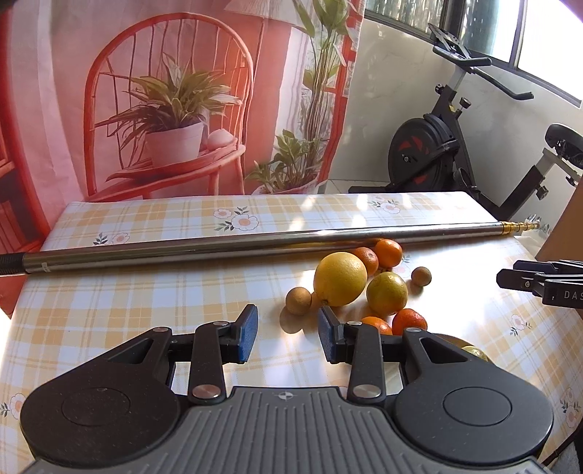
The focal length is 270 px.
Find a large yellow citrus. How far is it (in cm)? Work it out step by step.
Location: (340, 278)
Endpoints: (322, 301), (356, 256)
Size in pixels = √((356 − 322)² + (301 − 256)²) = 56 px
Real size ≈ 5.8 cm
Distance from the camera = focal length × real size / size in pixels = 270 × 5.8 / 56 = 28.0 cm
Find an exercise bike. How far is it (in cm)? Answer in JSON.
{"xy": [456, 146], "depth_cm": 96.2}
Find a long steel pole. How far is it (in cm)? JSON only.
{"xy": [255, 245], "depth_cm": 31.5}
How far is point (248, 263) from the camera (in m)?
0.322
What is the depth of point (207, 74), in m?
0.472
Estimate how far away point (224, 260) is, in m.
0.320
